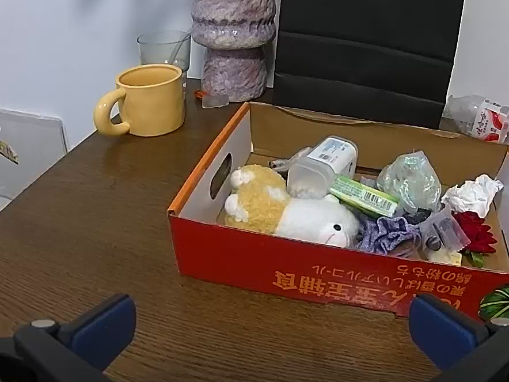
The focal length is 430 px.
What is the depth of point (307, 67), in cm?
60.6
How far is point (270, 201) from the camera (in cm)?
37.3
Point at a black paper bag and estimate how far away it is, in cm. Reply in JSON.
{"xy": [369, 19], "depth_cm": 54.8}
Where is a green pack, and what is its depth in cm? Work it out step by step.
Position in the image: (363, 197)
Edge pixels: (332, 184), (396, 211)
Size in pixels = √((396 - 332)² + (211 - 184)²) = 69 px
Actual size ≈ 6.4 cm
Depth = focal length × actual size / size in pixels = 430 × 6.4 / 69 = 39.9 cm
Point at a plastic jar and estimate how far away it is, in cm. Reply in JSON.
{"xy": [323, 166], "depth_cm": 40.6}
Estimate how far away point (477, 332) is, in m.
0.10
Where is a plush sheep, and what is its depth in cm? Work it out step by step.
Position in the image: (311, 218)
Edge pixels: (231, 193), (355, 217)
Size in pixels = √((355 - 231)² + (217 - 193)²) = 126 px
Actual size ≈ 11.2 cm
Depth = focal length × actual size / size in pixels = 430 × 11.2 / 126 = 38.2 cm
